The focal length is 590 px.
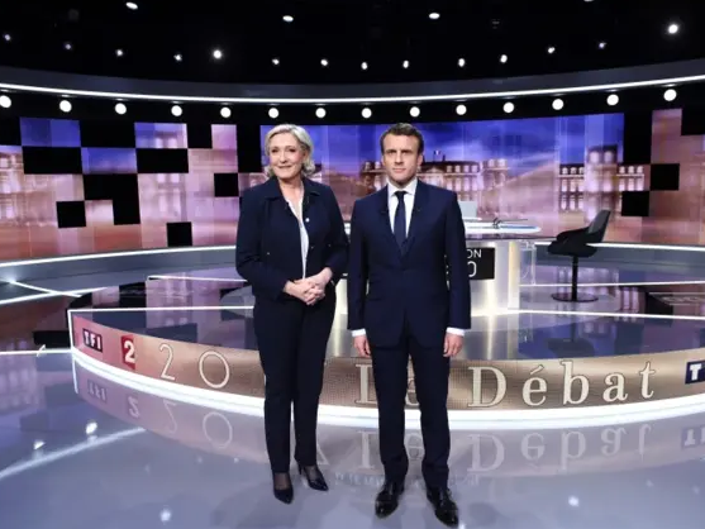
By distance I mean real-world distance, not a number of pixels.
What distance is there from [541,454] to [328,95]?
670cm

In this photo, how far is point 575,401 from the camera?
2899mm

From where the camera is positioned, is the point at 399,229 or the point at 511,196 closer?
the point at 399,229

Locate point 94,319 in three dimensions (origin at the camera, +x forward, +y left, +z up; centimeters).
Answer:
(412, 180, -38)

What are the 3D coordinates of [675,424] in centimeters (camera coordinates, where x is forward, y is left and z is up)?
(279, -155, -77)

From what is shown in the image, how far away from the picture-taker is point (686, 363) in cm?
297

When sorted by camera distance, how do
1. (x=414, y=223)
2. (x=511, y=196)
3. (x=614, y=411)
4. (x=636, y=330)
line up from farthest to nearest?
1. (x=511, y=196)
2. (x=636, y=330)
3. (x=614, y=411)
4. (x=414, y=223)

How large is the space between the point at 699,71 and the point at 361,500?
6854mm

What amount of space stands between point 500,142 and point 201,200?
450 cm

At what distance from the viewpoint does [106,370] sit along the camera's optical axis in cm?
381

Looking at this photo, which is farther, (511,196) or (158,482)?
(511,196)

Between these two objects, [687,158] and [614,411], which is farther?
[687,158]

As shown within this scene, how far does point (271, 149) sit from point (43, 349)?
3188mm

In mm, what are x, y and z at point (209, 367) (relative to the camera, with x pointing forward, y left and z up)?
(3262, 790, -571)

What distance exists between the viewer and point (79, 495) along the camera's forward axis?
2.26 metres

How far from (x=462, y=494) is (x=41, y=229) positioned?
24.1ft

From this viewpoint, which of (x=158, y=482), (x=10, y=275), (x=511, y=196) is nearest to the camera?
(x=158, y=482)

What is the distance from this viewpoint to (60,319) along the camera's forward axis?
5297 millimetres

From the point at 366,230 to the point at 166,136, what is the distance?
7228 millimetres

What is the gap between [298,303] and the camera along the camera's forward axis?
2064 millimetres

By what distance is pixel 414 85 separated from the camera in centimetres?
802

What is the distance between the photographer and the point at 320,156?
886cm

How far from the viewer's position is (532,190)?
28.2 feet
